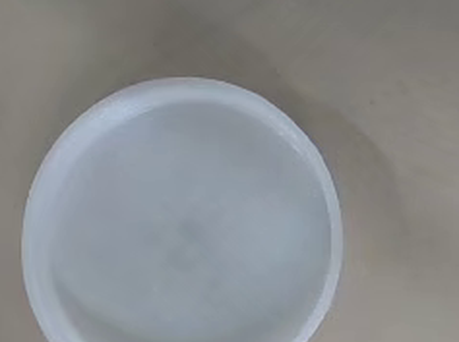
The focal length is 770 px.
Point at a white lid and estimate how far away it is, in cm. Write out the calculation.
Position in the image: (184, 215)
Edge pixels: (24, 245), (341, 245)
Size in pixels = 341 - 24 = 317 px
Real size ≈ 6.1 cm
Depth = focal length · real size / size in pixels = 770 · 6.1 / 317 = 14.8 cm
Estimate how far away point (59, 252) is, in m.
0.15
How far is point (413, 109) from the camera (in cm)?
14.1
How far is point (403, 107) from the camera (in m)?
0.14
